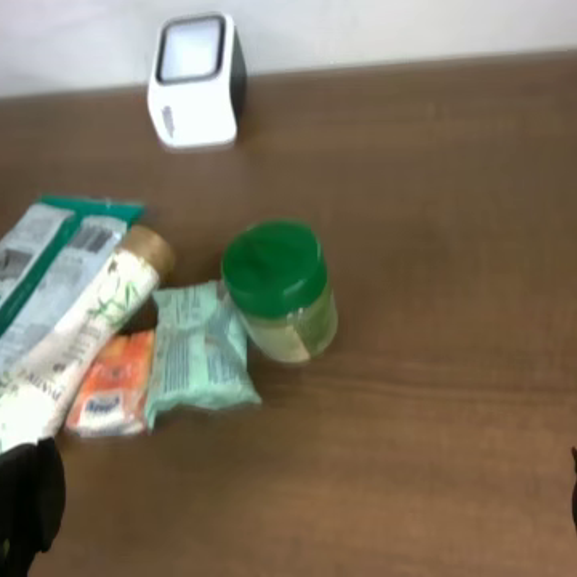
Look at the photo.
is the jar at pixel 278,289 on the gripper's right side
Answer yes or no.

No

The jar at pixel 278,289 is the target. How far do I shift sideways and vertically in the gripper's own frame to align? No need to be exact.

In gripper coordinates, pointing the fingers straight at the jar at pixel 278,289 calls for a shift of 19 millimetres left and 62 millimetres down.

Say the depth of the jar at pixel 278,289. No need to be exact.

In camera coordinates, the jar at pixel 278,289 has a depth of 318 millimetres.

